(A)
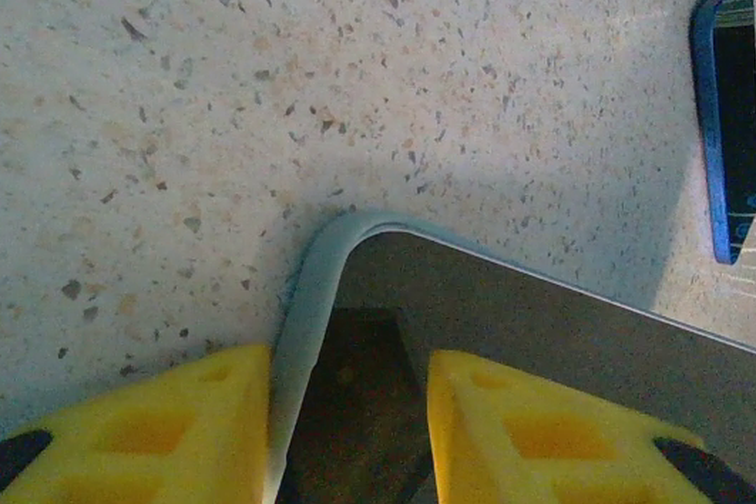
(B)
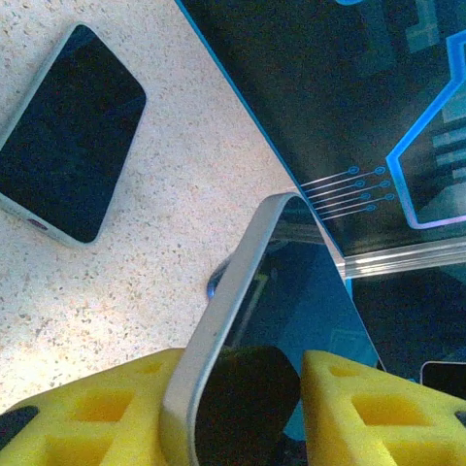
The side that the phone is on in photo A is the right.
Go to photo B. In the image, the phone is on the left.
